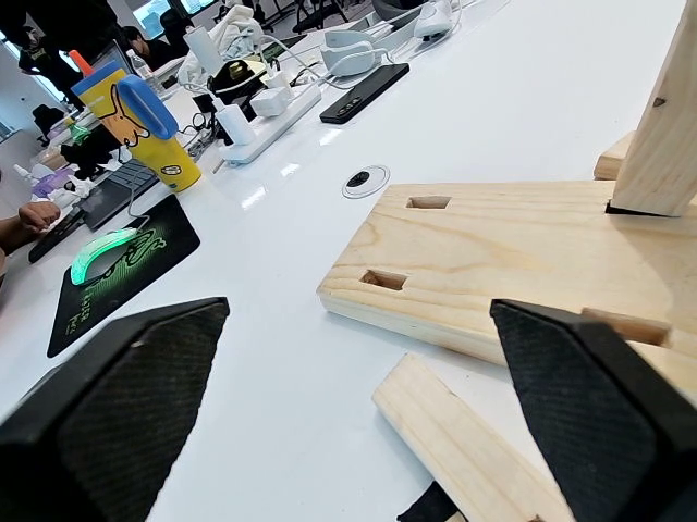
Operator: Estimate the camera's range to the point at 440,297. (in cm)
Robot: ~20.4 cm
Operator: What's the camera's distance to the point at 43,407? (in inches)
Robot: ~1.8 in
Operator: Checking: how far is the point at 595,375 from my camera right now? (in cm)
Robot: ~5.7 cm
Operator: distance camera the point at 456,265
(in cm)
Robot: ~21.4 cm
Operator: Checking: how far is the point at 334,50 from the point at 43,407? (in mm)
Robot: ~756 mm
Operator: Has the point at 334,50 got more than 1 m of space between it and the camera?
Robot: no
